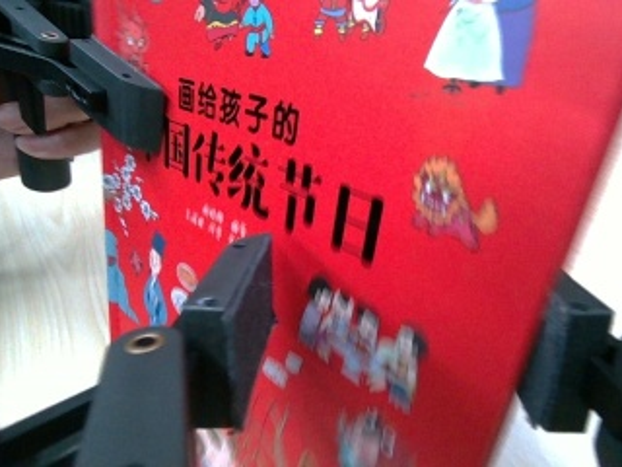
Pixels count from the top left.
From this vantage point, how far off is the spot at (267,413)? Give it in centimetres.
12.8 centimetres.
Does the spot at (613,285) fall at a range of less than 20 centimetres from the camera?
No.
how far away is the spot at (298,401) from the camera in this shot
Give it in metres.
0.107 metres.
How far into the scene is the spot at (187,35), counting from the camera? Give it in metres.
0.124 metres.
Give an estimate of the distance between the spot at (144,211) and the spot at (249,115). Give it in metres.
0.091 metres.
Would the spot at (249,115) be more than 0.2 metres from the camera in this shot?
No.
